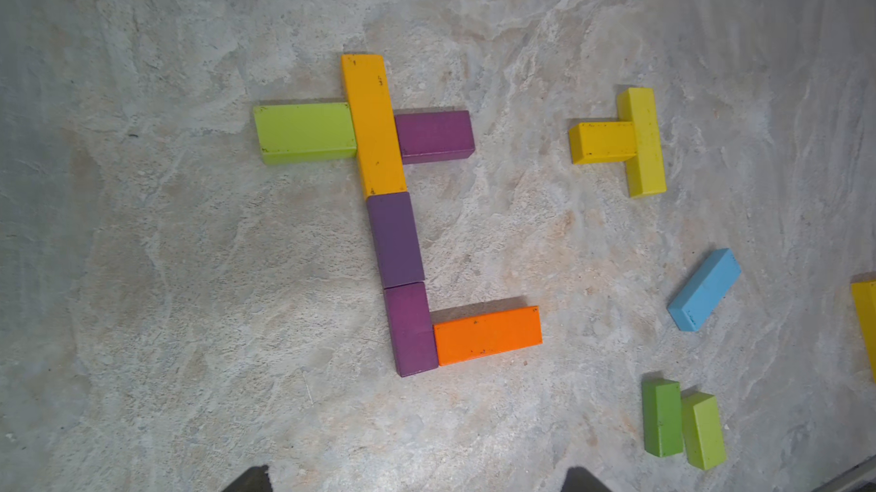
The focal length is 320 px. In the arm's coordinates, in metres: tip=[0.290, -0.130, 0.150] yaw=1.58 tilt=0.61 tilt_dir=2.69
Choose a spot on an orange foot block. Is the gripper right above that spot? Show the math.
Orange foot block: pixel (472, 337)
Going straight down, the gripper lands at: (362, 387)
Offset right in the image ~ 0.077 m
Offset up in the image ~ 0.031 m
Image right, in the arm's axes = (cos(yaw), sin(yaw)) = (cos(1.58), sin(1.58)) = (-0.009, 1.000)
Image up, in the arm's axes = (-sin(yaw), cos(yaw)) = (-1.000, -0.009)
Move = offset right * image right + offset up * image up = 0.077 * (-0.009, 1.000) + 0.031 * (-1.000, -0.009) = (-0.032, 0.077) m
Goal = tip + move = (0.290, -0.130) + (-0.032, 0.077) = (0.258, -0.053) m
Length of the move = sqrt((-0.032)**2 + 0.077**2) = 0.083 m
Lined up (within 0.02 m)? 0.083 >= 0.02, so no
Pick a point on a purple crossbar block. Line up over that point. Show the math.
Purple crossbar block: pixel (404, 299)
Going straight down, the gripper lands at: (362, 387)
Offset right in the image ~ 0.027 m
Offset up in the image ~ 0.057 m
Image right, in the arm's axes = (cos(yaw), sin(yaw)) = (cos(1.58), sin(1.58)) = (-0.009, 1.000)
Image up, in the arm's axes = (-sin(yaw), cos(yaw)) = (-1.000, -0.009)
Move = offset right * image right + offset up * image up = 0.027 * (-0.009, 1.000) + 0.057 * (-1.000, -0.009) = (-0.057, 0.026) m
Goal = tip + move = (0.290, -0.130) + (-0.057, 0.026) = (0.233, -0.104) m
Length of the move = sqrt((-0.057)**2 + 0.026**2) = 0.063 m
Lined up already (within 0.02 m)? 0.063 >= 0.02, so no
